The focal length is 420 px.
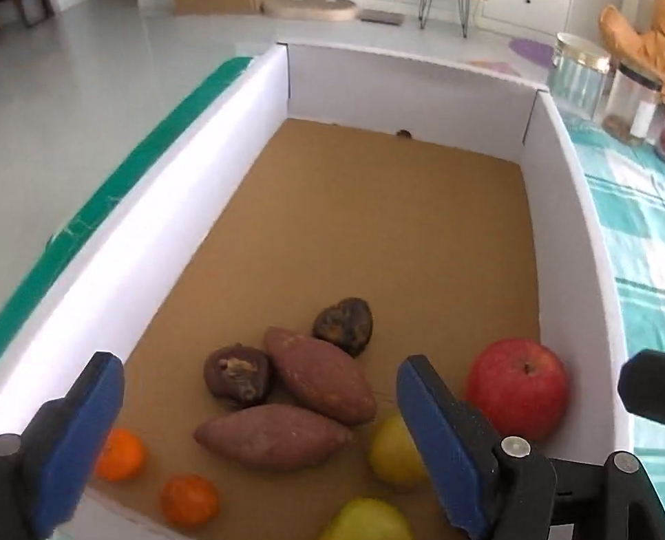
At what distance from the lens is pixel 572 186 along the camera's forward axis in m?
0.291

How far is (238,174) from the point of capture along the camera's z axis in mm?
389

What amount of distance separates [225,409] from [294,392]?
0.050 meters

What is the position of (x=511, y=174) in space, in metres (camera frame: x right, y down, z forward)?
(0.207, -0.103, 0.445)

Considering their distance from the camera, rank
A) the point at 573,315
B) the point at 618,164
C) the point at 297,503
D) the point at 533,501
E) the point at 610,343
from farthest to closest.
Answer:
1. the point at 618,164
2. the point at 573,315
3. the point at 297,503
4. the point at 610,343
5. the point at 533,501

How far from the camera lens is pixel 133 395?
0.840ft

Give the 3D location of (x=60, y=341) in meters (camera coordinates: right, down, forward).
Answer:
(-0.145, 0.042, 0.195)

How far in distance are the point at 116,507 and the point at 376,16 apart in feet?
9.127

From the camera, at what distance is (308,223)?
14.76 inches

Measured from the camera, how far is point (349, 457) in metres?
0.245

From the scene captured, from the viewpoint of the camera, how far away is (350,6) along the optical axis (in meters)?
2.303

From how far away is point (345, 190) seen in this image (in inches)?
15.99

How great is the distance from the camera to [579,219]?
27.3cm

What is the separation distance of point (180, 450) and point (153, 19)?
3145 millimetres

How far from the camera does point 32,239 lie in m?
1.160

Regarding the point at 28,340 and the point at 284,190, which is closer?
the point at 28,340

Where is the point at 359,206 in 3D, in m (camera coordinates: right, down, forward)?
(0.025, -0.059, 0.394)

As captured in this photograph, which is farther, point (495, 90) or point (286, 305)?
point (495, 90)

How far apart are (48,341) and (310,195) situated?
273 millimetres

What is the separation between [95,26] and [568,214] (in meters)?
3.433

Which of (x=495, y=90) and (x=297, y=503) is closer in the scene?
(x=297, y=503)

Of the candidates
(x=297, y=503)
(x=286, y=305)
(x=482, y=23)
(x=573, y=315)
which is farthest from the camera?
(x=482, y=23)

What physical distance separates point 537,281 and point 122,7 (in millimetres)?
3774
